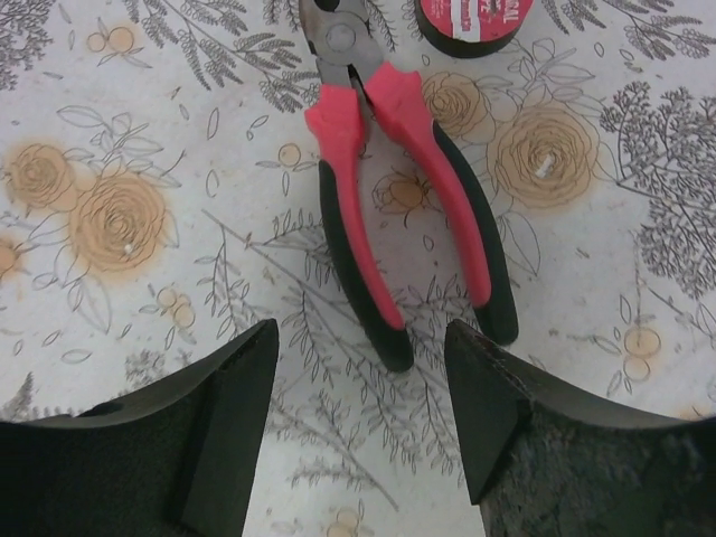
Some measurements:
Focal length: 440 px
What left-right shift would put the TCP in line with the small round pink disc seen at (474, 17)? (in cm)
Relative to the jaws, the side-to-side position of the small round pink disc seen at (474, 17) is 4.2 cm right.
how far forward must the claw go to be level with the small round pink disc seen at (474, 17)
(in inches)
Measured along the approach axis, the fingertips are short of the small round pink disc seen at (474, 17) by 3.6 in.
